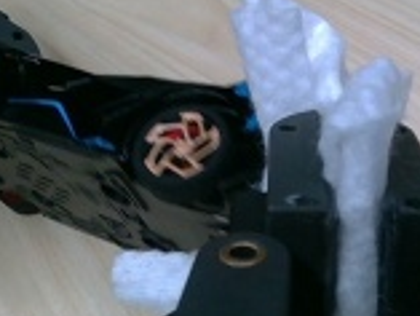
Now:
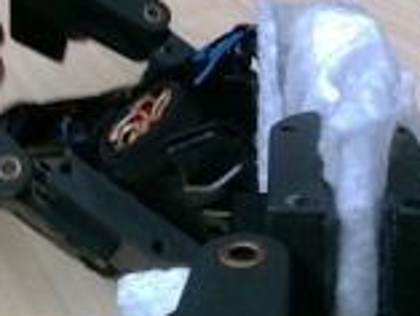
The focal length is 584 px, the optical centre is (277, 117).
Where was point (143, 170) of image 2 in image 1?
moved
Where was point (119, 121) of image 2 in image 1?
moved
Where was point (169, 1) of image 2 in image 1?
out of view
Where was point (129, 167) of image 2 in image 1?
moved
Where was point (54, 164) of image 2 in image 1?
moved
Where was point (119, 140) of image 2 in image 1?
moved
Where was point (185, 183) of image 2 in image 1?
moved
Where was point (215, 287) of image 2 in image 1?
on the gripper
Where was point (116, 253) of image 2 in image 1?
moved
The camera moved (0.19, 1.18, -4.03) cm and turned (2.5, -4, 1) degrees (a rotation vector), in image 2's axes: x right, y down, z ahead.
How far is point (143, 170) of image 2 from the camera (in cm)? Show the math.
In image 1: it moved, so can't triangulate
Depth by eye ≈ 14.2 cm
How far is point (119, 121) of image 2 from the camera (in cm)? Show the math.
In image 1: it moved, so can't triangulate
Depth by eye ≈ 14.5 cm
